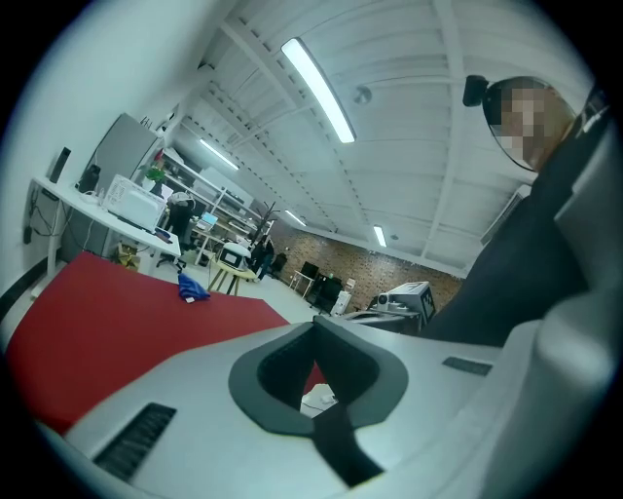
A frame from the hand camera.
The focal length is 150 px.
| the spot at pixel (206, 164) z-depth (cm) | 382 |
| depth margin the spot at pixel (276, 307) over the spot at pixel (437, 172) (cm) | 149 |
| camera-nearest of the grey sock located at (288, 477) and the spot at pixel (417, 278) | no grey sock in view |
| camera-nearest of the spot at pixel (402, 229) and the blue cloth located at (192, 287) | blue cloth located at (192, 287) |
